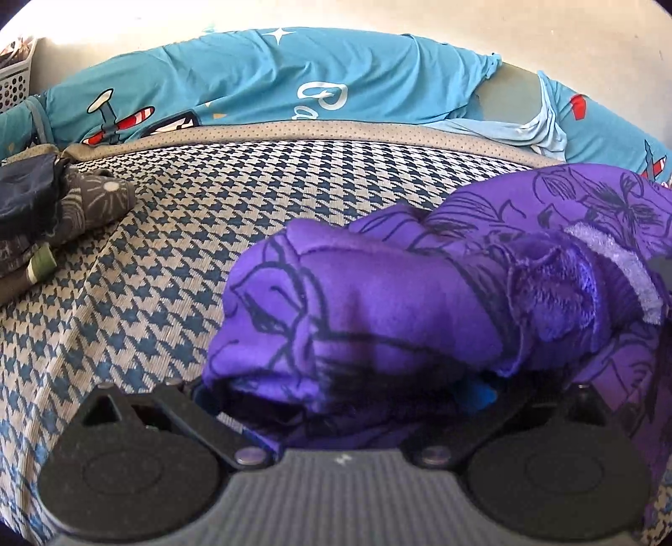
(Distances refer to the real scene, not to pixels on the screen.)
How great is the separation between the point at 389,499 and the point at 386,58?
1.645 feet

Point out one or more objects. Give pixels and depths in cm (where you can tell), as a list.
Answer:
- purple garment (419, 302)
- blue-and-beige houndstooth bed cover (176, 235): 23.5 cm

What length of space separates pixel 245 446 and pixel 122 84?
591mm

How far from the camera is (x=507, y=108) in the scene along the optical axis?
402 millimetres

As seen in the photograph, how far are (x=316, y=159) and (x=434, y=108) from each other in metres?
0.218

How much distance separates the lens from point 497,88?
0.386m

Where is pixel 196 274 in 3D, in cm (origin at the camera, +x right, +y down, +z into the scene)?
(-10.3, -1.2, 20.4)

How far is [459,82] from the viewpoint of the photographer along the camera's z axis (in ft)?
1.242

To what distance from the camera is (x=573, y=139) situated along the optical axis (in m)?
0.417

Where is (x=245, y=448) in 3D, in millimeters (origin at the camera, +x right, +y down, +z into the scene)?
(-22, 35, 61)

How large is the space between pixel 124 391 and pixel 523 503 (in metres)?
0.178

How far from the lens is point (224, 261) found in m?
0.216

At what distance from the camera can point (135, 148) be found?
1.217 feet

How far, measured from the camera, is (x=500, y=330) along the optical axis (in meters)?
0.089

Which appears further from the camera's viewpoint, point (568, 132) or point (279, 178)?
point (568, 132)

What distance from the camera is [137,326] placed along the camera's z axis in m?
0.165

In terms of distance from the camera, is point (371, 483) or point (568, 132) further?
point (568, 132)

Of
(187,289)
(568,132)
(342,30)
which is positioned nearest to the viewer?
(187,289)
